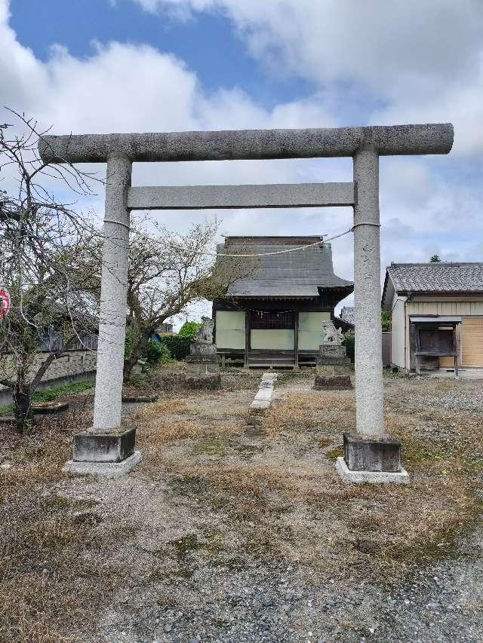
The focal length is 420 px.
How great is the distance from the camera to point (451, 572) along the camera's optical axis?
9.06ft

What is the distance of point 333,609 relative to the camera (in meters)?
2.39

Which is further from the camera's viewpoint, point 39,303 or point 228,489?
point 39,303

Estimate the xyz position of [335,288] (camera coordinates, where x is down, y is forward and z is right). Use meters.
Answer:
(-1.35, 17.11, 3.83)

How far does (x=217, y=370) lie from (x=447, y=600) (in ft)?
34.3

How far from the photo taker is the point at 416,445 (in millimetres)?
5887

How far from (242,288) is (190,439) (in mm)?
11999

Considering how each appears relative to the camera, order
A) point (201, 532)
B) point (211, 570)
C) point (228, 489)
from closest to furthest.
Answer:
point (211, 570) → point (201, 532) → point (228, 489)

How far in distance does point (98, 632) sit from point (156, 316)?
31.5 feet

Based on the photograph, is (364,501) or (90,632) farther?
(364,501)

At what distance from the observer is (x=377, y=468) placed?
14.3 ft

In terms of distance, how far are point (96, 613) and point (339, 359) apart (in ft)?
37.1

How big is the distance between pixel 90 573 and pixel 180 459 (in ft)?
8.26

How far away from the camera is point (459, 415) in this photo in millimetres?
8062

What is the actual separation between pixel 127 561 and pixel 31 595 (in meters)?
0.62

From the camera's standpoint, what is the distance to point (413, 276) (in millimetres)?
17672

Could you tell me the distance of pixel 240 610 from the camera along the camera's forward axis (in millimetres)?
2396

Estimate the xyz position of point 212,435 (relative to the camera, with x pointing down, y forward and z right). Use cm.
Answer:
(177, 653, -45)

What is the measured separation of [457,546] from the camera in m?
3.09

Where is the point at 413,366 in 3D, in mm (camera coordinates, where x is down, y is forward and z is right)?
(1681, 15578, 6375)

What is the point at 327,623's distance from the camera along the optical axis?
7.48 ft

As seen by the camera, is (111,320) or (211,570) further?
(111,320)

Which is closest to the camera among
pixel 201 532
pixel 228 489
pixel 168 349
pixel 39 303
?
pixel 201 532
